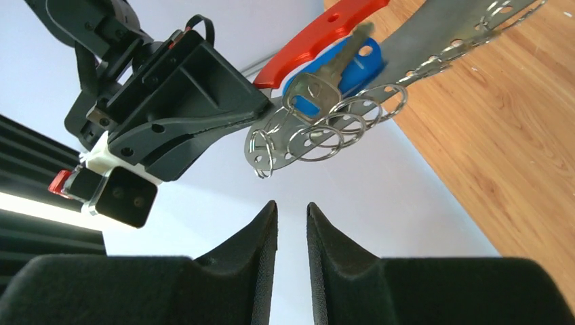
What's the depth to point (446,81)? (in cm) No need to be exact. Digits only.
53

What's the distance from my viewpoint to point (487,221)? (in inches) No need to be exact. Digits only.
25

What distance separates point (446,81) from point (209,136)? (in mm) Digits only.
490

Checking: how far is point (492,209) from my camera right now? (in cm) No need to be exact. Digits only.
59

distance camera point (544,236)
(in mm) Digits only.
492

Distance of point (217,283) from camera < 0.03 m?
no

